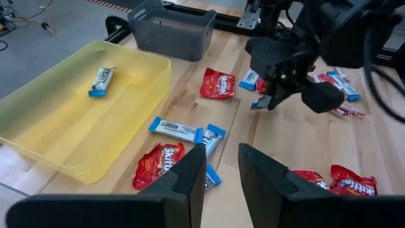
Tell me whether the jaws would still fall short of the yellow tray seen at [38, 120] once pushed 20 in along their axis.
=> Nope.
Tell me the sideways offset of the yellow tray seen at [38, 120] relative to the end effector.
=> Left 307 mm.
